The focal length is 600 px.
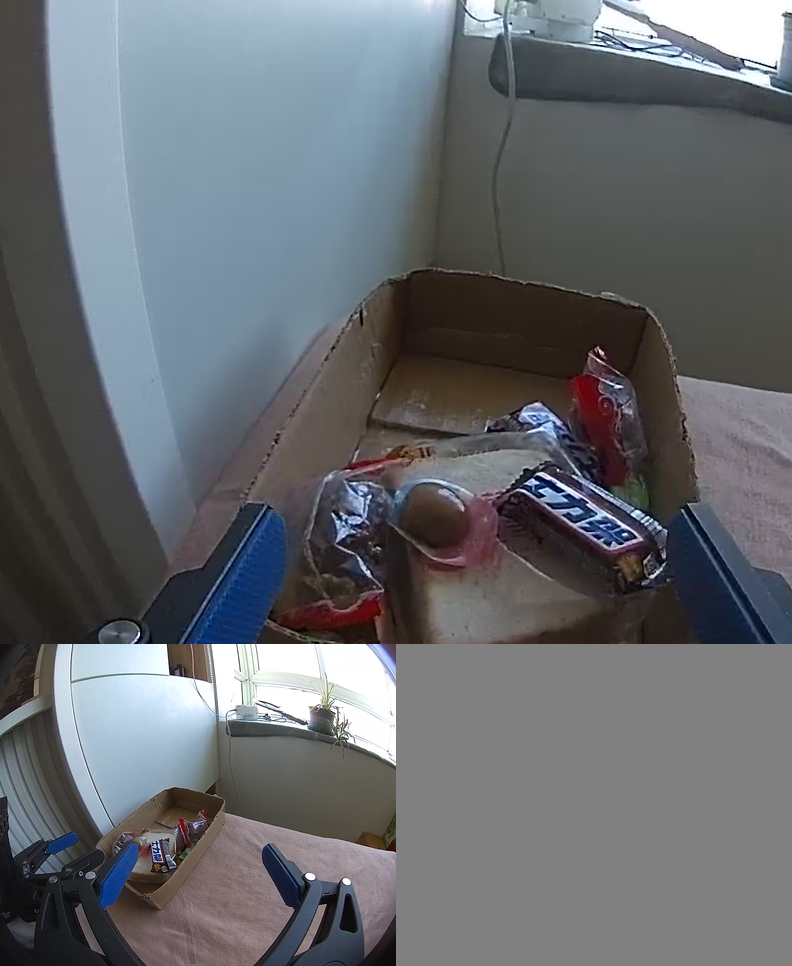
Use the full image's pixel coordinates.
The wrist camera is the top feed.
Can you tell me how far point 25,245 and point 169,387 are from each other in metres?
0.099

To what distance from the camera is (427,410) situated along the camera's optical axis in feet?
1.123

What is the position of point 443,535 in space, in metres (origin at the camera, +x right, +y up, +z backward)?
(0.017, -0.080, -0.217)

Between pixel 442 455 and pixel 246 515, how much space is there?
6.28 inches

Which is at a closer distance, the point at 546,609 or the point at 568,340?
the point at 546,609

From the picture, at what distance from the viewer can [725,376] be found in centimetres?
79.0

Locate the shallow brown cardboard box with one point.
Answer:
(664, 387)

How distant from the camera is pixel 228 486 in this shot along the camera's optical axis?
0.299m

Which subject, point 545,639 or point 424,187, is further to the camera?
point 424,187

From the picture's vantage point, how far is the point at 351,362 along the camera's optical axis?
0.319m

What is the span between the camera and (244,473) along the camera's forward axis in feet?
1.010

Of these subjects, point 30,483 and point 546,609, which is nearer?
point 546,609

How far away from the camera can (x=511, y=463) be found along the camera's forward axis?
25.1 cm

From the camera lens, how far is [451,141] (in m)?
0.762

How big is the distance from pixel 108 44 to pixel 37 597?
32.3 centimetres

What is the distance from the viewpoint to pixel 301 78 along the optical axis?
0.333m

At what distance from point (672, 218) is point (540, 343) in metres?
0.457

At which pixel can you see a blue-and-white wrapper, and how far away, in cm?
(581, 529), 20.1 cm

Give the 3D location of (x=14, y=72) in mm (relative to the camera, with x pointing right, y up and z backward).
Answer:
(-116, 74, -142)
